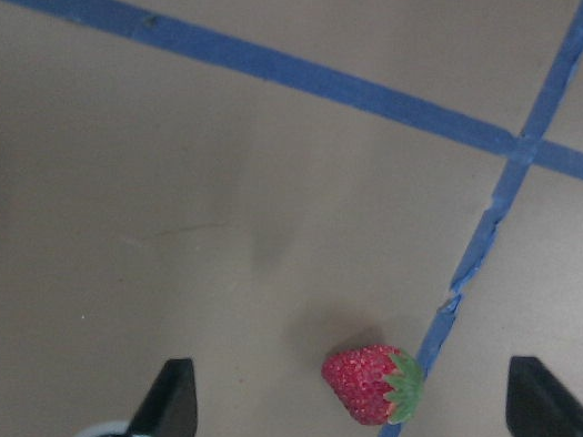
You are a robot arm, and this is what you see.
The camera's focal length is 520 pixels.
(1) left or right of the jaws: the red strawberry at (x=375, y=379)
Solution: right
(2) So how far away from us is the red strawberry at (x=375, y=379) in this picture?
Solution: ~19.5 cm
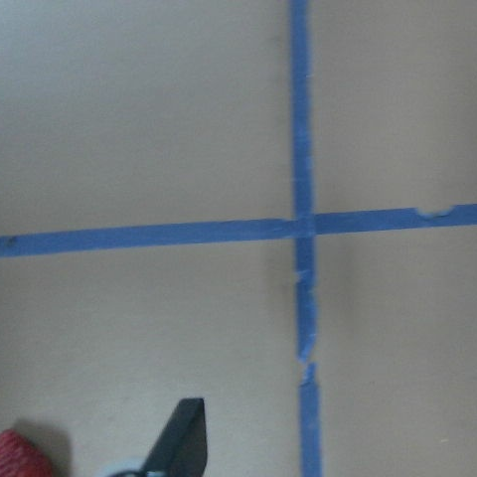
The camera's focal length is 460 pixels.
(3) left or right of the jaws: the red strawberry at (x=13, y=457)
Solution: left
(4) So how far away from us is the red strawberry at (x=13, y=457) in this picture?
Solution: ~19.5 cm
